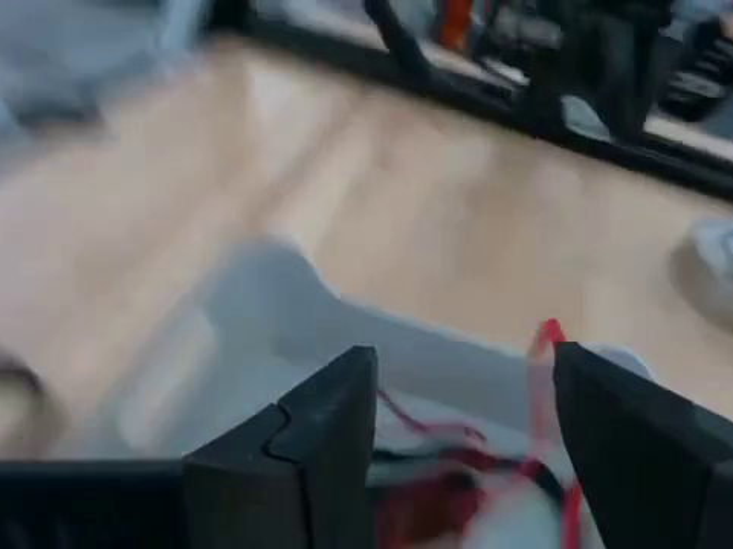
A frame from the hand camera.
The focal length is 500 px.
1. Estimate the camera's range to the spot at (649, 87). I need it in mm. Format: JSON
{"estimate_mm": 300}
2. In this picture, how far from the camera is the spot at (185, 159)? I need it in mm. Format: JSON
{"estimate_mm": 388}
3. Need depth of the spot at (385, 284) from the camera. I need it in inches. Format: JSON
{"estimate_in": 12.9}
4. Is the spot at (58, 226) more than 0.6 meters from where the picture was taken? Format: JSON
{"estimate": false}
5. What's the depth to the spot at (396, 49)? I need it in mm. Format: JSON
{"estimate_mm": 520}
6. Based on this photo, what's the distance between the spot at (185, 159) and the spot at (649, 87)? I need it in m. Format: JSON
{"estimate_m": 0.332}
